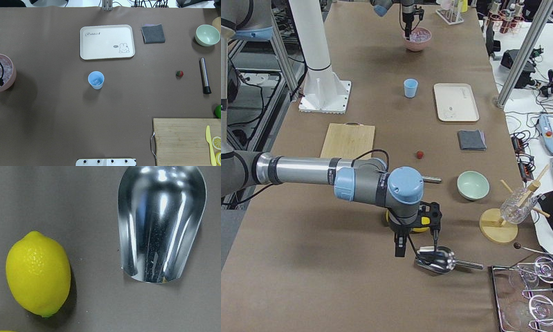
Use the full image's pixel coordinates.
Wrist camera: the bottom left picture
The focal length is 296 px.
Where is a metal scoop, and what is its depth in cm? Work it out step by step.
Pixel: (162, 225)
Edge pixels: (118, 201), (205, 201)
Apparent size = 205 - 118 = 87 px
Real size ~ 9.8 cm
Depth = focal length * real size / apparent size = 296 * 9.8 / 87 = 33.3 cm
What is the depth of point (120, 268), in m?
0.365
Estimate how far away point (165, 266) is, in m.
0.351
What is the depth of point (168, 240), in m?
0.342
